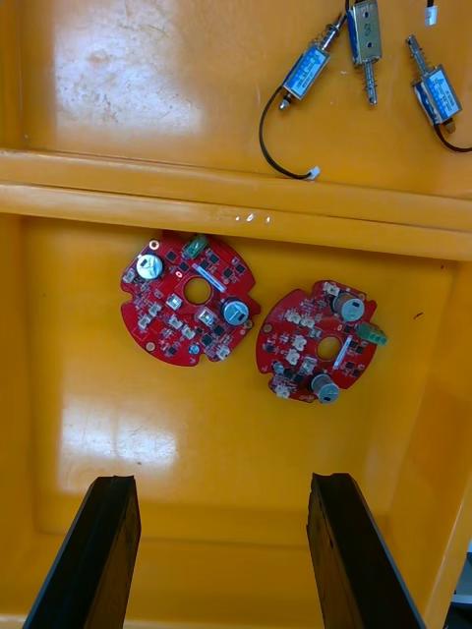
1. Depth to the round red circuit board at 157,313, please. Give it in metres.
0.261 metres
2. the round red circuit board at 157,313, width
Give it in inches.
3.6 inches
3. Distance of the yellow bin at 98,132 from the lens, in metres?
0.243 metres
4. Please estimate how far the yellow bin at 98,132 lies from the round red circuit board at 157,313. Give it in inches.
4.8 inches
